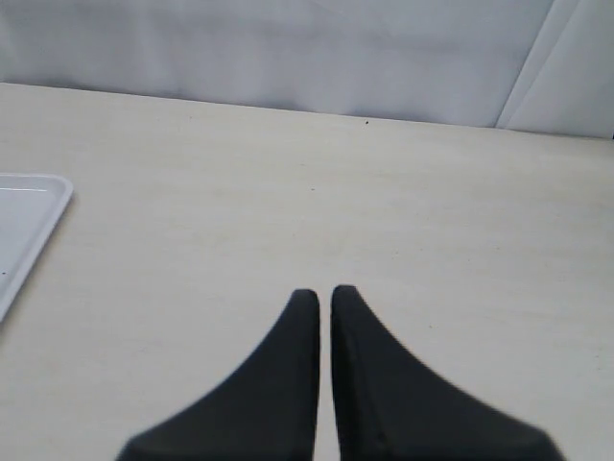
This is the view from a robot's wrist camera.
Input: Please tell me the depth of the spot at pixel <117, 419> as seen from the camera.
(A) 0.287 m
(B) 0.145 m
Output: (A) 0.287 m
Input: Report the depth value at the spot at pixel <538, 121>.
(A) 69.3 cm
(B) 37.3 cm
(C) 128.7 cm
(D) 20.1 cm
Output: (A) 69.3 cm
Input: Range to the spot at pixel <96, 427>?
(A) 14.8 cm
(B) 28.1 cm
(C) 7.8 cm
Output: (B) 28.1 cm
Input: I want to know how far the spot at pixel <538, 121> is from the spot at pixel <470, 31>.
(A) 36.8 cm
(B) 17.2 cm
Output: (B) 17.2 cm
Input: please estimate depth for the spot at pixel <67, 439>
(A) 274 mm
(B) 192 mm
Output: (A) 274 mm
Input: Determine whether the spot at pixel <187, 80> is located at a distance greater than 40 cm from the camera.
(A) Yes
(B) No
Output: (A) Yes
